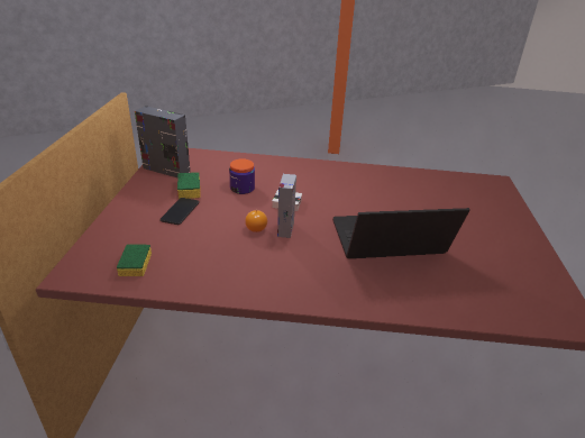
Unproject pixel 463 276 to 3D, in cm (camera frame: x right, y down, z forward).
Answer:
(47.5, 16.1, 126.0)

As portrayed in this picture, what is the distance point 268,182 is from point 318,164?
24.5 centimetres

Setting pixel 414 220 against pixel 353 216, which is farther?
pixel 353 216

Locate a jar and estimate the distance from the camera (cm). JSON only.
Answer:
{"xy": [241, 176], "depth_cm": 154.1}

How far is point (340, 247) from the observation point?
1.352m

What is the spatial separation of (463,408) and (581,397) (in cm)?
51.4

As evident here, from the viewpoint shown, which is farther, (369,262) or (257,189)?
(257,189)

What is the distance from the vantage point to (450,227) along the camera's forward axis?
1247mm

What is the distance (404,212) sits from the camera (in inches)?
46.23

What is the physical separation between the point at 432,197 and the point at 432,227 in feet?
1.359

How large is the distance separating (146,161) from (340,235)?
2.560 feet

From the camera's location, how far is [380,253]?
130.3 centimetres

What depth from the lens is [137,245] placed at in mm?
1275

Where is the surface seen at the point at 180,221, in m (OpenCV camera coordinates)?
(-0.341, 0.008, 1.418)

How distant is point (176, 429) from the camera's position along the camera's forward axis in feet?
5.533

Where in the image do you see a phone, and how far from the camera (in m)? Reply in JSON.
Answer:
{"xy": [180, 211], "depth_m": 1.465}

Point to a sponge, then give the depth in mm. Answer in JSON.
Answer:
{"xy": [189, 185], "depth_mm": 1539}

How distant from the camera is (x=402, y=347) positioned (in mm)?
2029

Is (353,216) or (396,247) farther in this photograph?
(353,216)

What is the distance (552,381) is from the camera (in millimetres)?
1901
